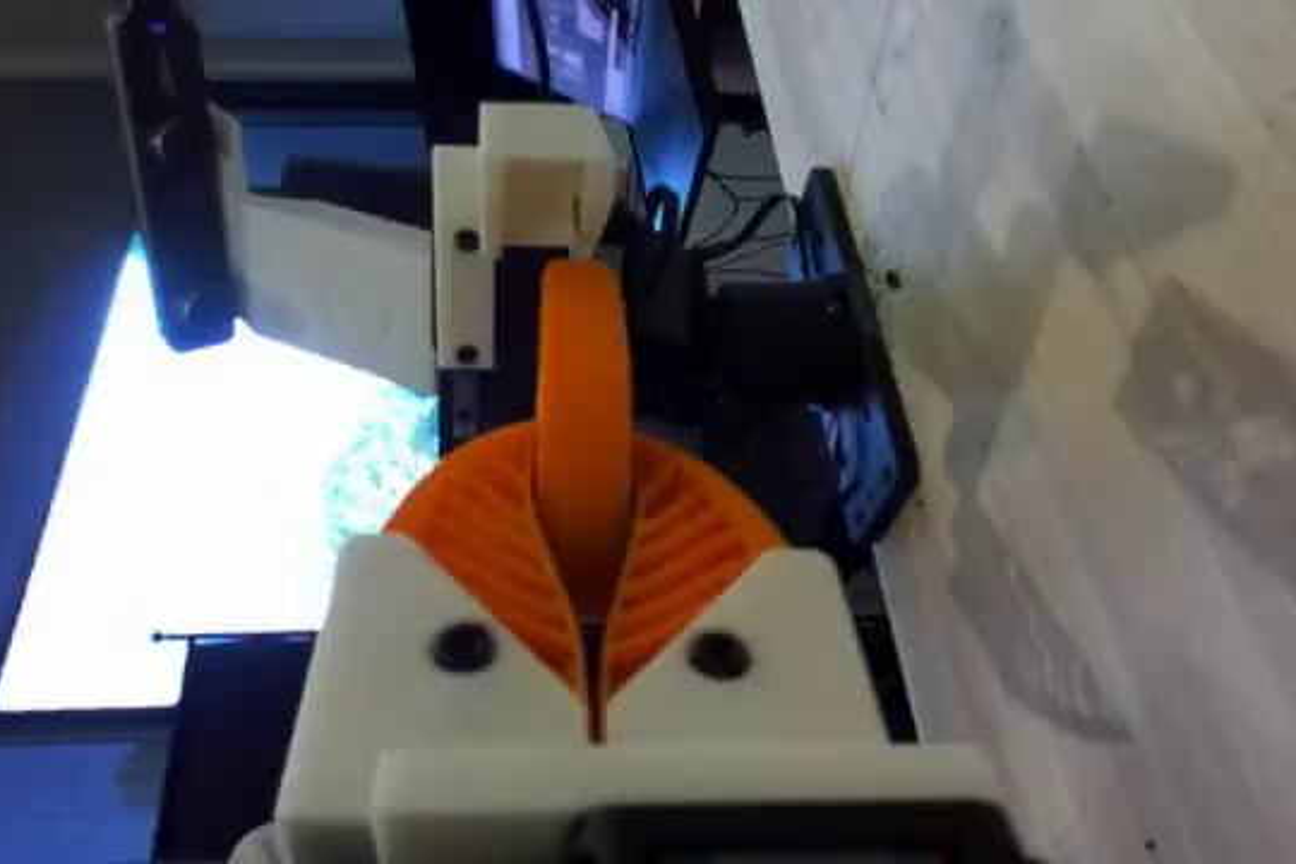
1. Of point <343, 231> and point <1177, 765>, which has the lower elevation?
point <1177, 765>
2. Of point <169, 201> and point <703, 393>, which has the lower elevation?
point <703, 393>
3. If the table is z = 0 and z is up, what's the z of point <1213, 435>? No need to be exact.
0 centimeters
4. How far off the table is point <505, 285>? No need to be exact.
17 centimeters
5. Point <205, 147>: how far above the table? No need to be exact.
28 centimeters
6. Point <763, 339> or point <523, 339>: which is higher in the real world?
point <523, 339>
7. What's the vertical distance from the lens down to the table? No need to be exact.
16 centimeters
